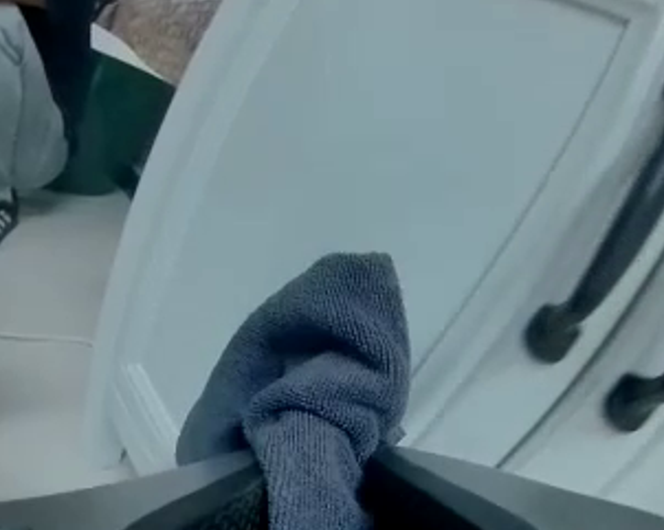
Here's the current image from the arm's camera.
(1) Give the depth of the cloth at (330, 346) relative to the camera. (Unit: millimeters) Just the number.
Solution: 101
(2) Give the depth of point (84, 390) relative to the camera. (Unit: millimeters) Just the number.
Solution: 478
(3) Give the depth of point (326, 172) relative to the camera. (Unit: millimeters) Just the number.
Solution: 174
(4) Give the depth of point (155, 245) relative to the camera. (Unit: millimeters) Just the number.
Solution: 271
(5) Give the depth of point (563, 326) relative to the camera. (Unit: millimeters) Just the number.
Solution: 100
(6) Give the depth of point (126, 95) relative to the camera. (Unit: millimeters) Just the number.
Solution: 1036
